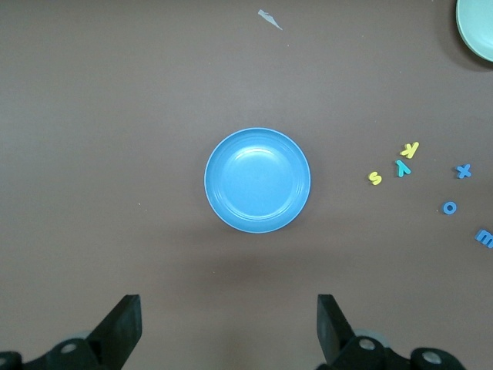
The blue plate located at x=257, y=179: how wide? 19.7 cm
